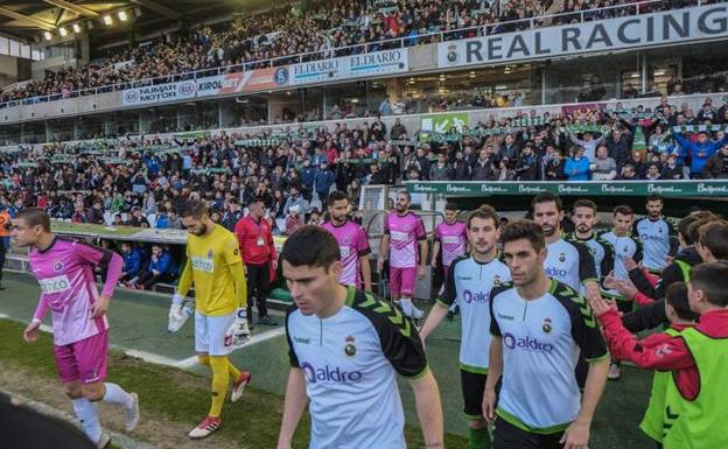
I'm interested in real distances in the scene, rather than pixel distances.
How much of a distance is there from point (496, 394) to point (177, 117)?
125 feet

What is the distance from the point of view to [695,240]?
4699 millimetres

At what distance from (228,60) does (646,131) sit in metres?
26.2

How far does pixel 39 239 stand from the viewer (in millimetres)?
5301

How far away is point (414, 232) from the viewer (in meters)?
9.98

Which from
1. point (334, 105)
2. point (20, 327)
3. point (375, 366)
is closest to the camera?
point (375, 366)

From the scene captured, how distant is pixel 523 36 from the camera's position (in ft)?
76.4

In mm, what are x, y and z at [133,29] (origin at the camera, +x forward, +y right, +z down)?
(51188, -19475, -16467)

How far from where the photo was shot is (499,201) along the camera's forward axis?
13883 millimetres

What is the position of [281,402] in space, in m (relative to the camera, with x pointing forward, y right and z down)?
(6.63, -0.90, 1.95)

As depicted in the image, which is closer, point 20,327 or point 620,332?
point 620,332

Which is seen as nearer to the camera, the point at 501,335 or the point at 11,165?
the point at 501,335

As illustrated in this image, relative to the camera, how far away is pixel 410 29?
27.5 metres

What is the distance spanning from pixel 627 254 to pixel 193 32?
4554cm

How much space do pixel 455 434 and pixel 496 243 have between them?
1.98 m

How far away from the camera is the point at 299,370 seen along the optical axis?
3104mm

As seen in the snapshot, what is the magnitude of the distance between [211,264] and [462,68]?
21383 mm

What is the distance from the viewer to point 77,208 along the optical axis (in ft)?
76.9

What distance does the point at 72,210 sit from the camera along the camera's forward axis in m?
25.6

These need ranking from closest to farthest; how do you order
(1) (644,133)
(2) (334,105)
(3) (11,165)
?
(1) (644,133) → (2) (334,105) → (3) (11,165)

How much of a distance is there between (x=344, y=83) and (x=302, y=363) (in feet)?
90.6

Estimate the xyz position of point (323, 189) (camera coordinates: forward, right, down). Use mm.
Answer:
(19000, -1263, -1098)

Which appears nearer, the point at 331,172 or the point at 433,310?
the point at 433,310
